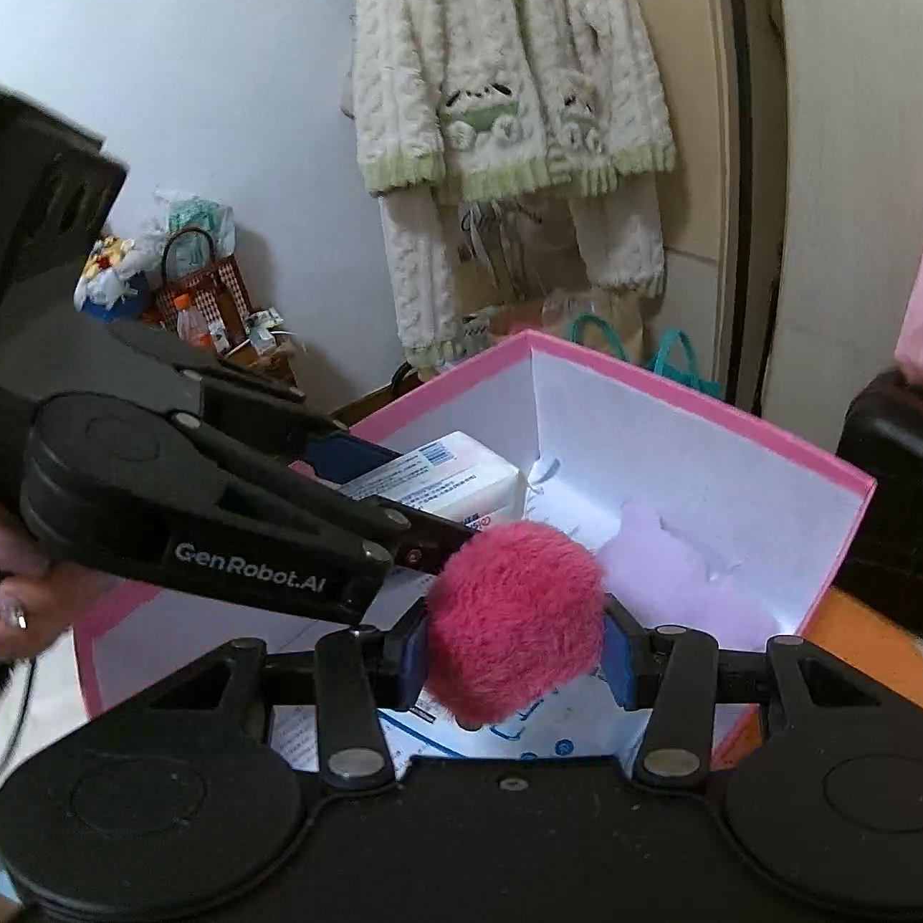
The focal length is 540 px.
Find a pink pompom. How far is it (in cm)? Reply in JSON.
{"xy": [519, 600], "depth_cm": 12.6}
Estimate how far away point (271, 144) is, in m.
1.00
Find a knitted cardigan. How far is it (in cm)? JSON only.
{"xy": [483, 96], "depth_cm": 64.7}
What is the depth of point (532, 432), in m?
0.34
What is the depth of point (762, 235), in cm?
93.1
